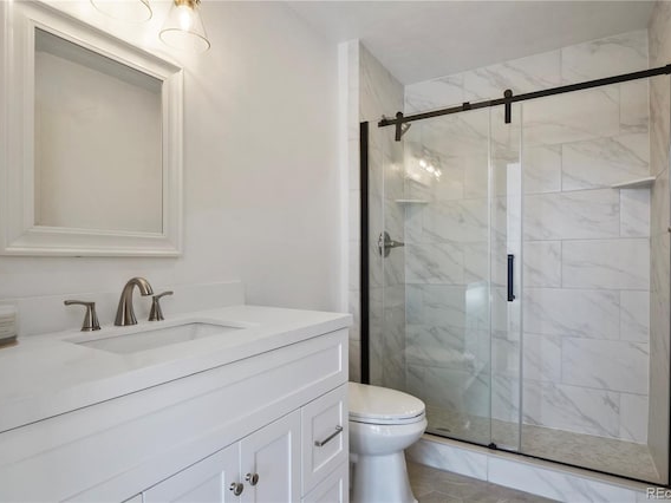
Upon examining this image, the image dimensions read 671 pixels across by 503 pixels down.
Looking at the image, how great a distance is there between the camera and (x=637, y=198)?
2.31m

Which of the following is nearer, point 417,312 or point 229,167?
point 229,167

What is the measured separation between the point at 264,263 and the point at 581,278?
1996mm

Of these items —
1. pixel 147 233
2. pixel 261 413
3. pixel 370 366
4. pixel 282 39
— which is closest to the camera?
pixel 261 413

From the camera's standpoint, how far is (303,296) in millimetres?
2134

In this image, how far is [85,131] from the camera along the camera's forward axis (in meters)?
1.22

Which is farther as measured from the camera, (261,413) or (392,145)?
(392,145)

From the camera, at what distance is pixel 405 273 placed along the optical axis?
8.40ft

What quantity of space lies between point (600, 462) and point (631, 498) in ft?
1.03

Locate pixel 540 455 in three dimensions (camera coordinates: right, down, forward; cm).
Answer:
(108, 107, 205)

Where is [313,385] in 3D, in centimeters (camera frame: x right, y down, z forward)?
(-7, 41, 119)

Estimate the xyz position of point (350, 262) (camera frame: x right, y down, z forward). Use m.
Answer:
(0.09, 0.07, 2.48)

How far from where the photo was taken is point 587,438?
2368 millimetres

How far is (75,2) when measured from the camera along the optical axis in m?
1.18

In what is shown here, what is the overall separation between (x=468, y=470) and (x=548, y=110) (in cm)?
226

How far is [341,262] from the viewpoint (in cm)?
250

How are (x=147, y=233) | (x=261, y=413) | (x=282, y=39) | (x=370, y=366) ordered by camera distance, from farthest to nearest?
(x=370, y=366), (x=282, y=39), (x=147, y=233), (x=261, y=413)

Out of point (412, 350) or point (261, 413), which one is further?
point (412, 350)

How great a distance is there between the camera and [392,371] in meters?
2.53

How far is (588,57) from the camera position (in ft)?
8.16

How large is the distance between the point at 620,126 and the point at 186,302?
2.63 metres

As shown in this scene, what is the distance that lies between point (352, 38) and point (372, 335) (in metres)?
1.85

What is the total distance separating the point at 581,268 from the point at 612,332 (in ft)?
1.38
